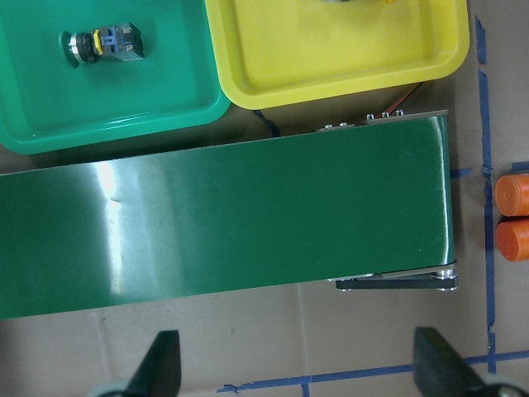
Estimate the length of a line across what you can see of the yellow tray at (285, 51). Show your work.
True span: about 25.8 cm
Opposite edges: (215, 54), (465, 54)
Apparent span = 465 - 215 = 250 px
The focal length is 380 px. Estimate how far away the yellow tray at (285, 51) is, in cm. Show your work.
Depth = focal length * true span / apparent span = 380 * 25.8 / 250 = 39.2 cm
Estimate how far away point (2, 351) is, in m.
0.478
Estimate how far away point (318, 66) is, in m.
0.422
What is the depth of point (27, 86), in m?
0.422
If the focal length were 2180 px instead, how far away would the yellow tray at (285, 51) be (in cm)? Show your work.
Depth = focal length * true span / apparent span = 2180 * 25.8 / 250 = 225.0 cm
